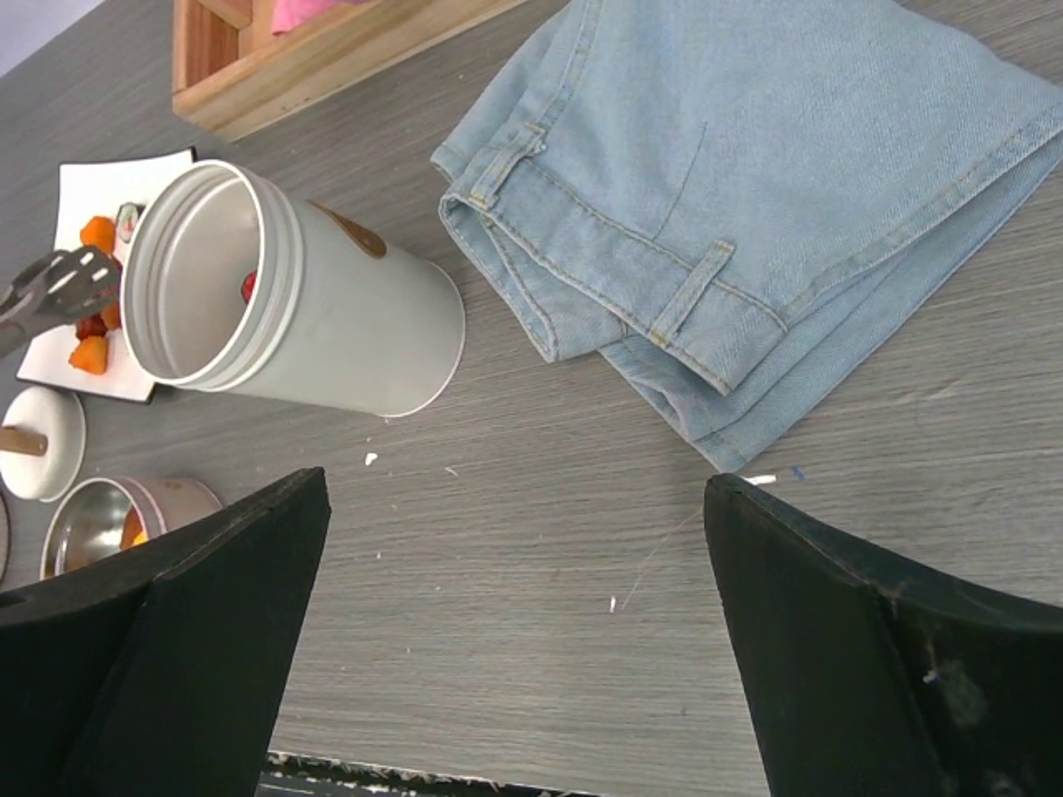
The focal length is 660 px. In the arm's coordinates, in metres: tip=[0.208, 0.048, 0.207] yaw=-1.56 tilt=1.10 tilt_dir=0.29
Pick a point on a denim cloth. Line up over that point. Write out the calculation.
Denim cloth: at (715, 195)
Spot straight below the gripper: (708, 496)
Error right in the image ~ 0.015 m
Error up in the image ~ 0.147 m
Image right, in the arm's axes = (cos(yaw), sin(yaw)) = (cos(-1.56), sin(-1.56)) = (0.011, -1.000)
Image up, in the arm's axes = (-sin(yaw), cos(yaw)) = (1.000, 0.011)
Move = error right * image right + error up * image up = 0.015 * (0.011, -1.000) + 0.147 * (1.000, 0.011) = (0.147, -0.013) m
New position = tip + move = (0.208, 0.048) + (0.147, -0.013) = (0.355, 0.035) m
Length of the move = sqrt(0.147**2 + (-0.013)**2) = 0.148 m
Lined up to begin with (within 0.02 m)? 0.148 >= 0.02, so no
